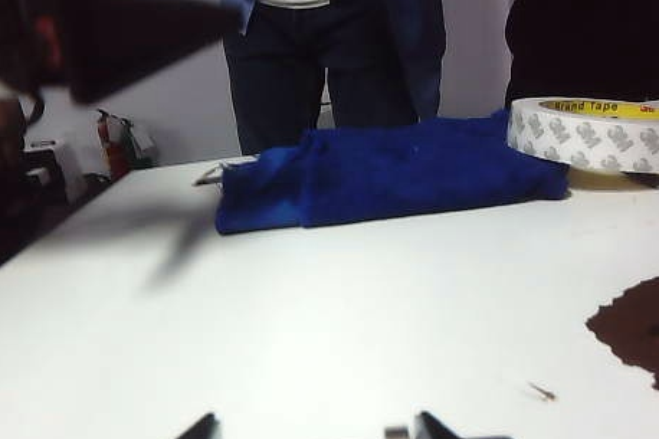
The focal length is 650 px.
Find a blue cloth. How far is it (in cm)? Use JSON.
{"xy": [433, 166], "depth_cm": 39.7}
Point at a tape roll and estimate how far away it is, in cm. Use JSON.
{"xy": [580, 133], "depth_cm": 36.1}
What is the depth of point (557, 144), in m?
0.371
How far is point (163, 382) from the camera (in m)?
0.244
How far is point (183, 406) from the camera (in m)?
0.228
